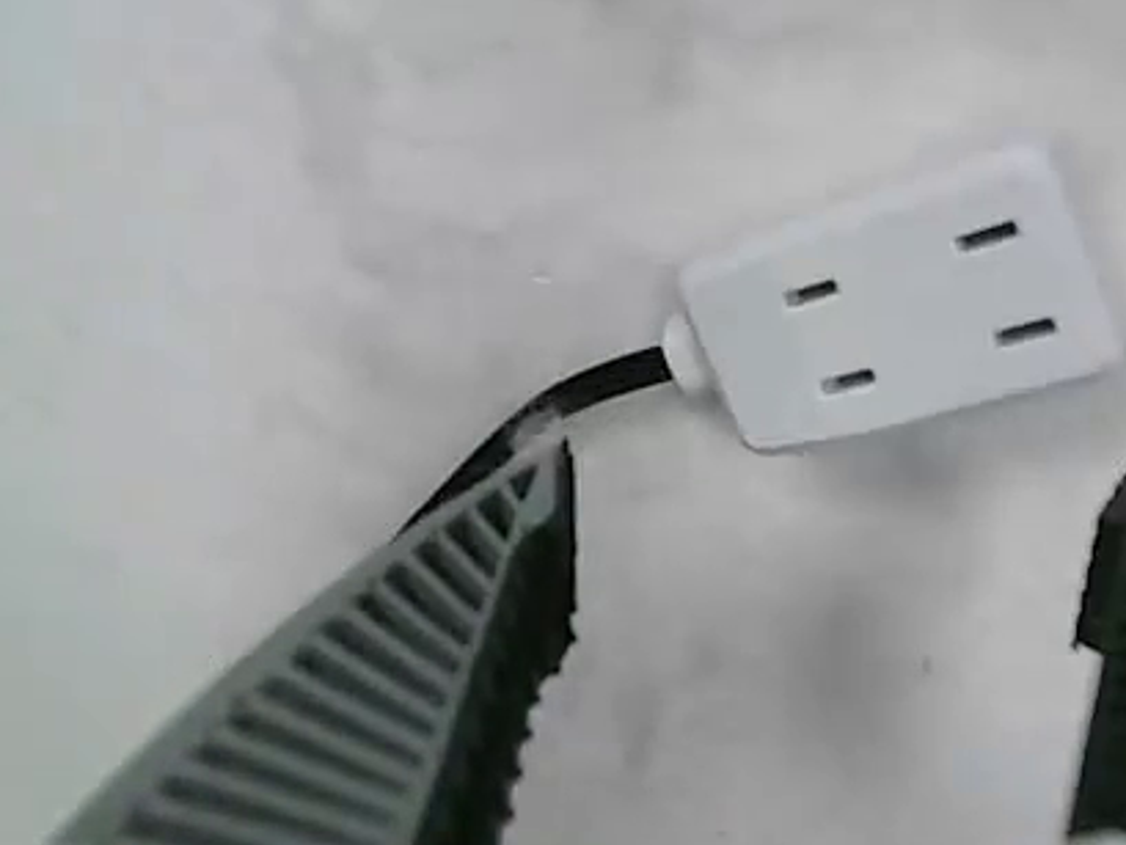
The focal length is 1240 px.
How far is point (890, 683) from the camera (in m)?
0.182
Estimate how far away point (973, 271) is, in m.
0.138
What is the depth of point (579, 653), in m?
0.204
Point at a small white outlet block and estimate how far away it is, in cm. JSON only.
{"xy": [898, 301], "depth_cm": 14.2}
